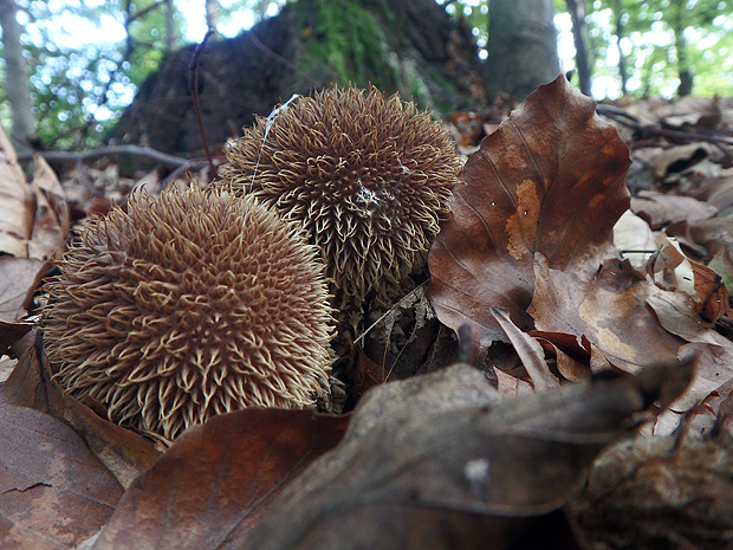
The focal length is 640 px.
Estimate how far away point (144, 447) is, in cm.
9.3
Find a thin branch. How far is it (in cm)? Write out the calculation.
Pixel: (115, 150)
Endpoints: (18, 153), (205, 162)
Apparent size = sqrt((205 - 18)**2 + (162 - 153)**2) = 187 px
Physical size ~ 6.8 cm
Depth = focal length * physical size / apparent size = 640 * 6.8 / 187 = 23.3 cm
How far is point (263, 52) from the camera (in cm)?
33.6
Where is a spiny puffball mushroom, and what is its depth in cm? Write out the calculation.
Pixel: (189, 311)
Endpoints: (45, 316), (329, 306)
Apparent size = sqrt((329 - 45)**2 + (316 - 306)**2) = 284 px
Physical size ~ 4.2 cm
Depth = focal length * physical size / apparent size = 640 * 4.2 / 284 = 9.5 cm
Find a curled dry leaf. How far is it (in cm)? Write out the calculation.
Pixel: (527, 208)
Endpoints: (452, 327), (594, 104)
Apparent size = sqrt((594 - 452)**2 + (327 - 104)**2) = 264 px
Physical size ~ 5.0 cm
Depth = focal length * physical size / apparent size = 640 * 5.0 / 264 = 12.1 cm
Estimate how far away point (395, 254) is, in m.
0.12
